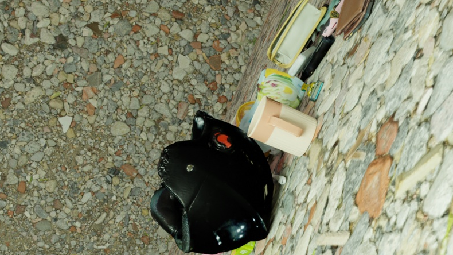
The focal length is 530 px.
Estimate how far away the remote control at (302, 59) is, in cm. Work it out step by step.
Edge pixels: (312, 45), (290, 75)
Real span across the line of sight ~ 8.3 cm
Span in pixels = sqrt((312 - 290)**2 + (75 - 45)**2) = 37 px
Distance = focal length * real span / span in pixels = 530 * 8.3 / 37 = 118.9 cm
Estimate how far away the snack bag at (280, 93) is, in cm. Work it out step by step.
Edge pixels: (298, 78), (263, 152)
Real span across the line of sight ~ 18.1 cm
Span in pixels = sqrt((298 - 263)**2 + (152 - 78)**2) = 82 px
Distance = focal length * real span / span in pixels = 530 * 18.1 / 82 = 117.0 cm
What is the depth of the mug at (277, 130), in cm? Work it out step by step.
Edge pixels: (253, 115), (312, 140)
Real span across the line of sight ~ 11.7 cm
Span in pixels = sqrt((312 - 253)**2 + (140 - 115)**2) = 64 px
Distance = focal length * real span / span in pixels = 530 * 11.7 / 64 = 96.9 cm
